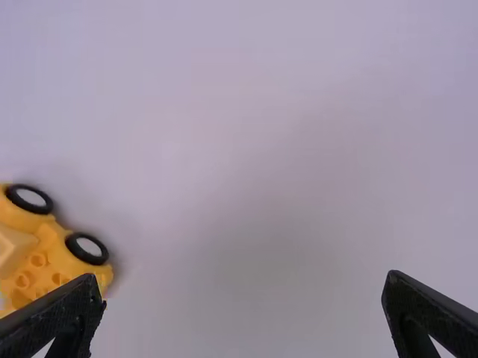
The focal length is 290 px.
- Suppose the image is cut down the middle and the two halves trade places. Would the studs @ <38, 259> then sit in the right-hand half?
- Yes.
- Would the paler yellow block @ <11, 254> be on the left or right hand side of a person looking over the camera's shoulder?
- Left.
